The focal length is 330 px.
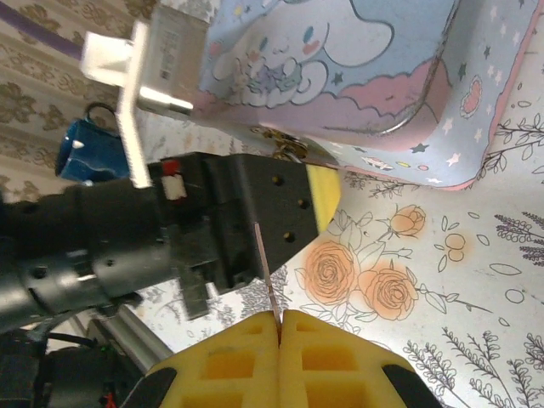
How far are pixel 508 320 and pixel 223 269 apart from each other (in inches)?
4.79

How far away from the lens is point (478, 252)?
0.15 meters

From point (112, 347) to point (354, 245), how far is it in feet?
1.09

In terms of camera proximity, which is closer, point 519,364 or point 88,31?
point 519,364

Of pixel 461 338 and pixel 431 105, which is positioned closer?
pixel 431 105

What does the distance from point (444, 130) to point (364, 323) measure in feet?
0.37

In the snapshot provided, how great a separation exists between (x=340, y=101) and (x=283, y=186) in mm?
46

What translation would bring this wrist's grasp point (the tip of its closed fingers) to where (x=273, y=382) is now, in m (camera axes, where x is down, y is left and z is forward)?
(-0.003, 0.001, -0.033)

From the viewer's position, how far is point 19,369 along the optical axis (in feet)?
0.98

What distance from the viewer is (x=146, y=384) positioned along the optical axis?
0.195 feet

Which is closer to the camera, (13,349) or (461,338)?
(461,338)

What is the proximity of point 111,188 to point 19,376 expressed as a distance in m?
0.27

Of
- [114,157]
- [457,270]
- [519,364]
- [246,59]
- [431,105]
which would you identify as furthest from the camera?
[114,157]

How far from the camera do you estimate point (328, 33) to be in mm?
138

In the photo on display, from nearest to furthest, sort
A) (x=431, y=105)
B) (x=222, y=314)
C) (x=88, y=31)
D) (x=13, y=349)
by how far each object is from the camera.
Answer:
1. (x=431, y=105)
2. (x=222, y=314)
3. (x=13, y=349)
4. (x=88, y=31)

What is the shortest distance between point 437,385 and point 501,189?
0.307 feet

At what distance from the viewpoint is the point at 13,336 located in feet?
1.02

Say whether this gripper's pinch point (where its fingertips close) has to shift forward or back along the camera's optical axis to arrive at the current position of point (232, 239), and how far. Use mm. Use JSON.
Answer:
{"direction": "forward", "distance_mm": 55}

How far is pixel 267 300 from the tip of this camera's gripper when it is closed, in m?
0.15

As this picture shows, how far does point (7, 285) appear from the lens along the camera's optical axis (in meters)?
0.13

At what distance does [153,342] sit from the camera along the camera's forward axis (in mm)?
338

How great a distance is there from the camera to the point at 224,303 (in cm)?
26.9

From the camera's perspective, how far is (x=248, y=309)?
24.8cm

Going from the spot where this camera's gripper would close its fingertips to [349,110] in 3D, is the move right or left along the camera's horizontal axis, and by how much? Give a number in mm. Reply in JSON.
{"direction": "right", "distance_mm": 26}

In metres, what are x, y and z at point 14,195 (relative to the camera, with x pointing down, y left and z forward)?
(-0.013, 0.444, 0.561)

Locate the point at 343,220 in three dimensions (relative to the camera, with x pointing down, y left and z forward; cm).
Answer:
(1.0, -4.3, 20.7)

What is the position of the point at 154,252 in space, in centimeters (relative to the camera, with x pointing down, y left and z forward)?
(2.1, 5.3, 14.5)
